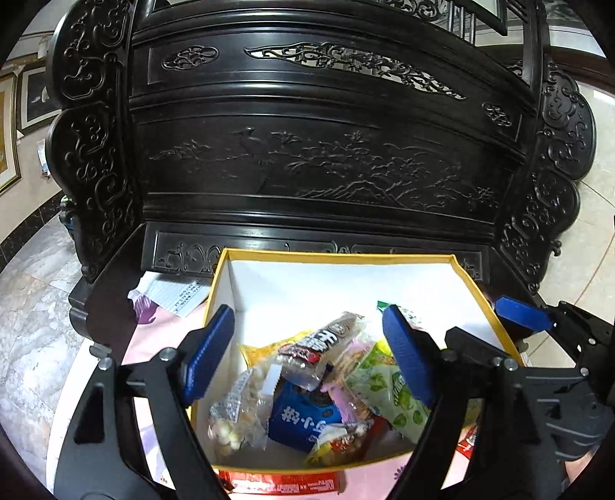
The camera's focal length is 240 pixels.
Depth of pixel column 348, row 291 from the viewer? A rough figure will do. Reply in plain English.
The range from the camera to pixel column 348, row 291 is 31 centimetres.

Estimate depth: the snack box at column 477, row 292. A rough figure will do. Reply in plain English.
The snack box at column 477, row 292 lies at roughly 24 centimetres from the camera.

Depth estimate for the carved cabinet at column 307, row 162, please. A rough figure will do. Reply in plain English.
The distance from the camera to the carved cabinet at column 307, row 162 is 28 centimetres.

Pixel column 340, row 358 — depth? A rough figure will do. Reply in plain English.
Looking through the camera, pixel column 340, row 358 is about 23 centimetres away.

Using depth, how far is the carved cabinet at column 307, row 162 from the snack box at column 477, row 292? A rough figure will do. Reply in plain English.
Taking depth into account, the carved cabinet at column 307, row 162 and the snack box at column 477, row 292 are 28 centimetres apart.

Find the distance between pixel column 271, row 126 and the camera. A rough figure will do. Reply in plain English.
The camera depth at pixel column 271, row 126 is 25 centimetres.

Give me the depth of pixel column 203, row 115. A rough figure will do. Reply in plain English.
Along the camera's viewing axis, pixel column 203, row 115 is 23 centimetres out.

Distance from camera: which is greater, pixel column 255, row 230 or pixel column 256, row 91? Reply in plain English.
Out of pixel column 255, row 230 and pixel column 256, row 91, the one further from the camera is pixel column 255, row 230.

